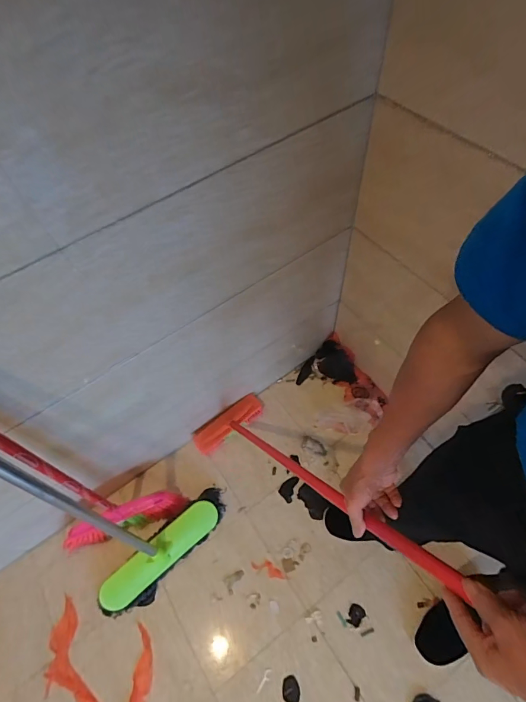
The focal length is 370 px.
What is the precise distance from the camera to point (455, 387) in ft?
1.307

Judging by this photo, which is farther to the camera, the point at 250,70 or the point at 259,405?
the point at 259,405

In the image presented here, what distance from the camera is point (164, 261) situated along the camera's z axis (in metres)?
0.642

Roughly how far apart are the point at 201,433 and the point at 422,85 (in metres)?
1.028

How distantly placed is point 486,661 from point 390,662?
777mm

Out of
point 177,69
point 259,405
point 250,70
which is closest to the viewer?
point 177,69

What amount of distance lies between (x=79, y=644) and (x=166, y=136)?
1.187m

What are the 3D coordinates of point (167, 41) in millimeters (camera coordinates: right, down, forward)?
(-98, -318, 375)

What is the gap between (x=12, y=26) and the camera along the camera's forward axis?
0.970ft

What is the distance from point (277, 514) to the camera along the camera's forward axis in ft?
3.626

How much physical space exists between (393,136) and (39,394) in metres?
0.764

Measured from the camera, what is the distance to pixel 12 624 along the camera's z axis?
0.952 meters

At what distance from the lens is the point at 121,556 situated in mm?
1048

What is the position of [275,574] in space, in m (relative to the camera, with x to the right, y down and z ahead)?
(0.033, 0.615, 1.028)

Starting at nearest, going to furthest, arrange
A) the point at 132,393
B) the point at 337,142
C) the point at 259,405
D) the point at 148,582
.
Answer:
the point at 337,142 < the point at 132,393 < the point at 148,582 < the point at 259,405

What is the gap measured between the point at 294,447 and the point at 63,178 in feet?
3.227

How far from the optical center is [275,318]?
102.2 cm

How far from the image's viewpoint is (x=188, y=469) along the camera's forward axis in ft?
3.848

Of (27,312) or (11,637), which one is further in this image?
(11,637)

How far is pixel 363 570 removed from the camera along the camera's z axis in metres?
1.025

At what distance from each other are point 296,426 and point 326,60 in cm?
97.6

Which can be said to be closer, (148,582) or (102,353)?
(102,353)

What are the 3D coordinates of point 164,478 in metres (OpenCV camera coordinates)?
(-0.308, 0.398, 1.154)
